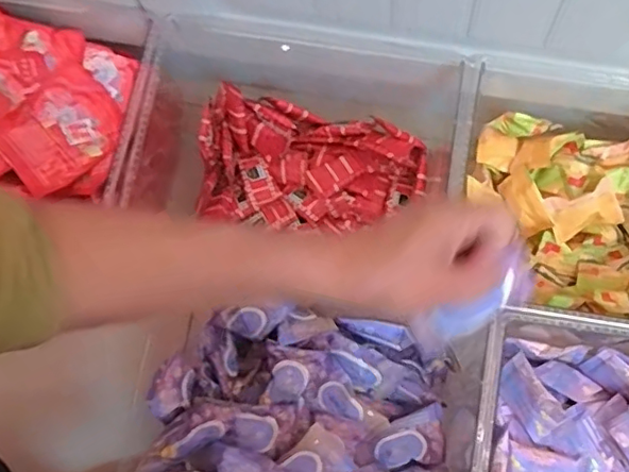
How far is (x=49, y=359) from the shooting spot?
0.600 meters

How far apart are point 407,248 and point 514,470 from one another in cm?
23.3

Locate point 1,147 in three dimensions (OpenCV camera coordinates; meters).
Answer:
(-0.264, -0.074, 0.560)

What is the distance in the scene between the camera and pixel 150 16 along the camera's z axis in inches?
21.09

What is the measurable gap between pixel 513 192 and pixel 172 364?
327mm

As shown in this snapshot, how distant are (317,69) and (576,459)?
0.409 metres

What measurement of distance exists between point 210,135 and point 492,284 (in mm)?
324

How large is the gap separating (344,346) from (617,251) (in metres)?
0.268

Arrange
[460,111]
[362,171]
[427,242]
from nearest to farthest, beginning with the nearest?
[427,242] < [460,111] < [362,171]

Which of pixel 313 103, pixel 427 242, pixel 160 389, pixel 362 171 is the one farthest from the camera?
pixel 313 103

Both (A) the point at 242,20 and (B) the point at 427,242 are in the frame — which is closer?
(B) the point at 427,242

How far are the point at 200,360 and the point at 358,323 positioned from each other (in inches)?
5.22

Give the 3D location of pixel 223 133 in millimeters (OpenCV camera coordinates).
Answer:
(-84, -97, 599)

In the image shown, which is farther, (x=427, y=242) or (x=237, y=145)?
(x=237, y=145)

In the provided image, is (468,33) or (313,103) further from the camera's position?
(313,103)

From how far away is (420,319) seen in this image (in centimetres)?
36.1

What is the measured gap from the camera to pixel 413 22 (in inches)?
18.31

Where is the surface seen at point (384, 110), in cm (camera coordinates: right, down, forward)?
(7.8, -13.7, 66.5)

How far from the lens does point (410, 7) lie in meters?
0.452

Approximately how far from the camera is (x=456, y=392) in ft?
1.700

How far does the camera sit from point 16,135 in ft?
1.830

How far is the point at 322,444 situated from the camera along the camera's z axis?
465 mm

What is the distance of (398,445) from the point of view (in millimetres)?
485
